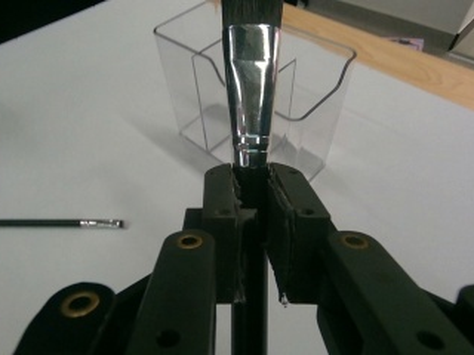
Prompt: What's the minimum gripper opening that fits around the silver ferrule at pixel <249, 40>, in centimeters?
Response: 1.3 centimetres

Prompt: Can you estimate how long the silver ferrule at pixel <249, 40> is, in centimeters?
Response: 4.0 centimetres

